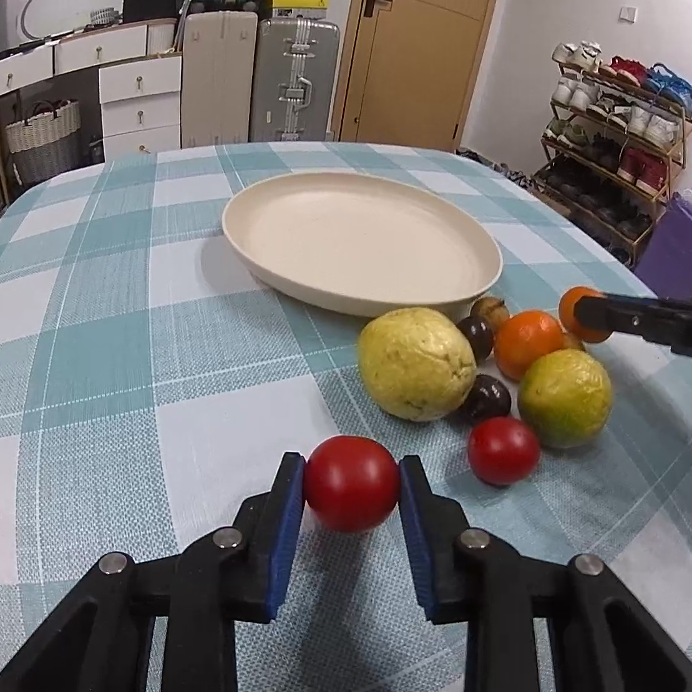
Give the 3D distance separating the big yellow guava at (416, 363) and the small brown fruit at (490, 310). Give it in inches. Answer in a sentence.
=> Going straight from the big yellow guava at (416, 363) to the small brown fruit at (490, 310) covers 4.2 inches.
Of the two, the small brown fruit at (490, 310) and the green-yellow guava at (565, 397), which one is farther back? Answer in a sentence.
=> Seen from the camera, of the small brown fruit at (490, 310) and the green-yellow guava at (565, 397) the further one is the small brown fruit.
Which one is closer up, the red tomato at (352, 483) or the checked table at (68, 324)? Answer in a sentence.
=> Checking the red tomato at (352, 483) against the checked table at (68, 324), the one with less depth is the red tomato.
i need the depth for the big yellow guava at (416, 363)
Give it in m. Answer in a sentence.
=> The range from the camera to the big yellow guava at (416, 363) is 0.166 metres.
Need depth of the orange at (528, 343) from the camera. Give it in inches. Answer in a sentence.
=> The distance between the lens and the orange at (528, 343) is 8.3 inches.
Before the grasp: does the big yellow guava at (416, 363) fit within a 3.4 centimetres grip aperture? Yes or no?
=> No.
